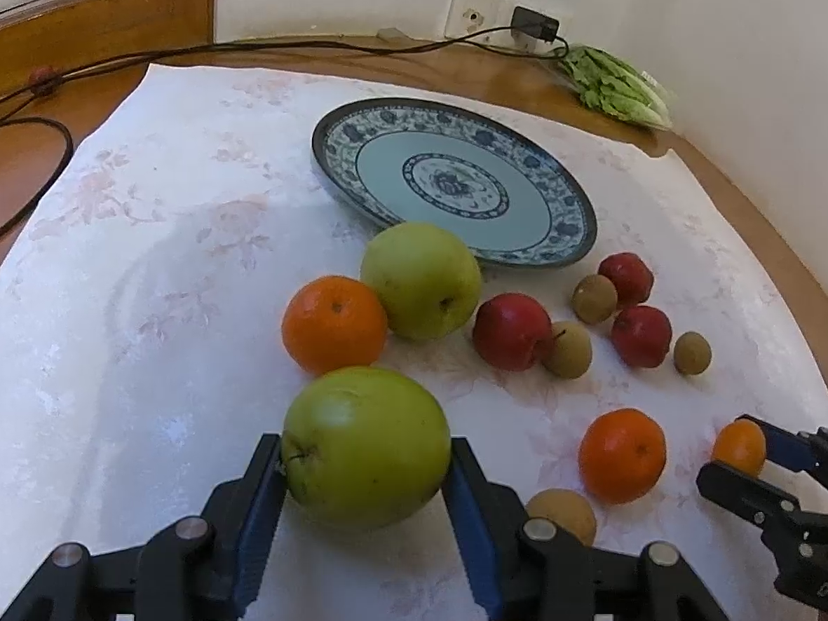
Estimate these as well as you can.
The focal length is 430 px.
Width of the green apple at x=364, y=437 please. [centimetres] That'd be about 4.0 centimetres.
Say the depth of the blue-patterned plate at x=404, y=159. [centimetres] It's about 24.8 centimetres away.
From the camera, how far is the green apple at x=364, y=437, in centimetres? It's roughly 9.2 centimetres from the lens.
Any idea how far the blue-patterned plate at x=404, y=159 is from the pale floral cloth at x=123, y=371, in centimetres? They're about 19.7 centimetres apart.
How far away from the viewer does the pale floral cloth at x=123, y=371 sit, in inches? Roughly 5.5 inches.
